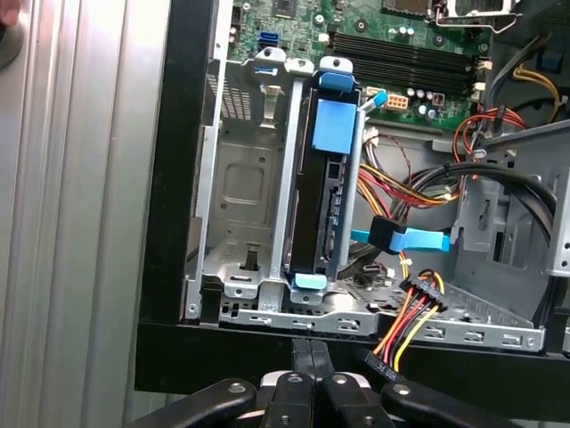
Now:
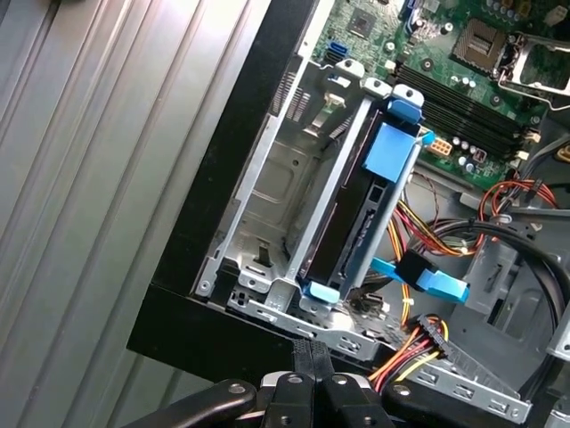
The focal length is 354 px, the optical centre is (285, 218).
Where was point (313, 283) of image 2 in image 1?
[297, 275]
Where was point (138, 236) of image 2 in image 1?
[133, 275]
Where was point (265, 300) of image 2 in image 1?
[258, 305]
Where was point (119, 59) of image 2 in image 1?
[62, 110]
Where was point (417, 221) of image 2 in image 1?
[392, 183]
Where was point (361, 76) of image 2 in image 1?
[283, 60]
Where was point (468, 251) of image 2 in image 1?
[452, 196]
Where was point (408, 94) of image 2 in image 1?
[335, 64]
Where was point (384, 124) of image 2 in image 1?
[320, 100]
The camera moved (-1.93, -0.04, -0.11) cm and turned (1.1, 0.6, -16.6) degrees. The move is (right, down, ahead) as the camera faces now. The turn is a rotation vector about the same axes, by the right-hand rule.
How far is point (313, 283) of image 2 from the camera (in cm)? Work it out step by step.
In image 1: (297, 275)
Lens distortion: small
Without the rotation = (297, 275) rotated by (-1.1, -0.6, 16.6) degrees = (276, 282)
Parallax in x = 276 - 313 = -37 px
Pixels from centre = 276 - 285 = -9 px
Depth = (focal length * move right - pixels from centre * move ahead) / parallax = (354 * (-1.93) - (-9) * (-0.11)) / (-37) = (-683.22 - 0.99) / (-37) = -684.21 / (-37) = 18.5 cm
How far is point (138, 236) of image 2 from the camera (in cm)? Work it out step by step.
In image 1: (133, 275)
Lens distortion: small
Without the rotation = (133, 275) rotated by (-1.1, -0.6, 16.6) degrees = (117, 235)
Parallax in x = 117 - 138 = -21 px
Pixels from centre = 117 - 285 = -168 px
Depth = (focal length * move right - pixels from centre * move ahead) / parallax = (354 * (-1.93) - (-168) * (-0.11)) / (-21) = (-683.22 - 18.48) / (-21) = -701.7 / (-21) = 33.4 cm
